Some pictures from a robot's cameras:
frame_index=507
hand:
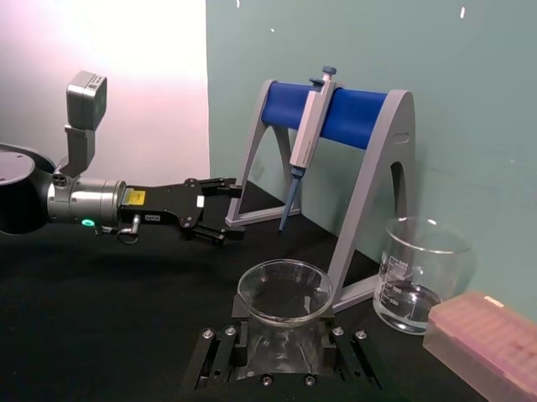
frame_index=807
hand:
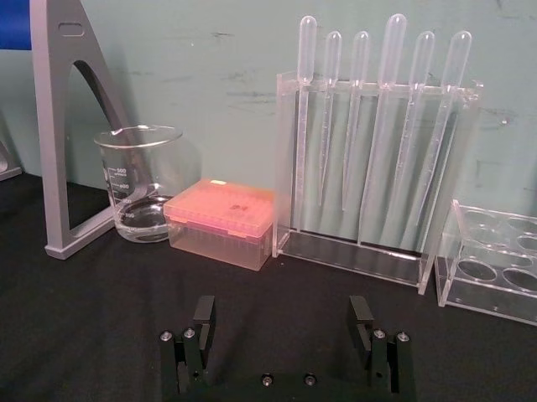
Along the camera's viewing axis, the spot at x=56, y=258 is 351 millimeters out.
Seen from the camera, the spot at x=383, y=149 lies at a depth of 331 millimeters.
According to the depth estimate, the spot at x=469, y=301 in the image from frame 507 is 372 millimeters from the camera.
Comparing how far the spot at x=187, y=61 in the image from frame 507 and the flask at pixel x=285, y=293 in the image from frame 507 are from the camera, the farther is the spot at x=187, y=61 in the image from frame 507.
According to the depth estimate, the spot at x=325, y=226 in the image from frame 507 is 651 millimeters from the camera.
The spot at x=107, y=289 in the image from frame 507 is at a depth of 439 millimeters.
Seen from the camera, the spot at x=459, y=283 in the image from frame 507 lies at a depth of 424 millimeters.
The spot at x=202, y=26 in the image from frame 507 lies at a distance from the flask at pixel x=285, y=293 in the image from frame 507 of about 1053 millimeters.
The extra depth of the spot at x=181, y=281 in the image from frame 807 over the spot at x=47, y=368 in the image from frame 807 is 85 millimeters.
